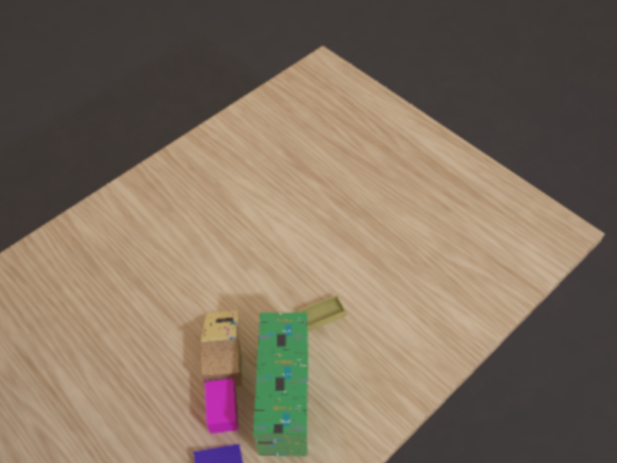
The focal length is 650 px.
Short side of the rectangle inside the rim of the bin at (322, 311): 3 cm
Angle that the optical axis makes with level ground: 55°
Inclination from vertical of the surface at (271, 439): 1°
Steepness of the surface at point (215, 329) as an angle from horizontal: 38°
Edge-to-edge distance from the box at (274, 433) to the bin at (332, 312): 2 cm
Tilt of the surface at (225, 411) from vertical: 90°
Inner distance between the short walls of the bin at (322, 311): 7 cm
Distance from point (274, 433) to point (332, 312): 27 cm
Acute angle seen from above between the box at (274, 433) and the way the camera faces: 1°
